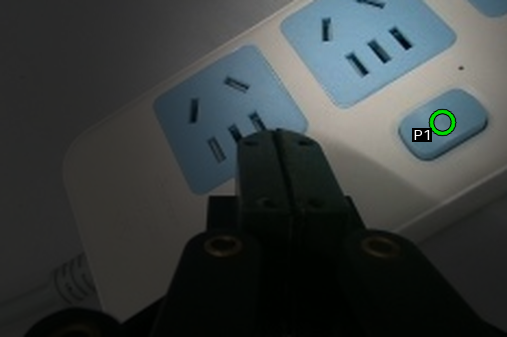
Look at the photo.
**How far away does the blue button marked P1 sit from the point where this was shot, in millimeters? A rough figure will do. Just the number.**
103

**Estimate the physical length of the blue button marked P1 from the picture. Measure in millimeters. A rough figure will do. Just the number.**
18

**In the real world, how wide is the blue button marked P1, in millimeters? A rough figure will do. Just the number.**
11

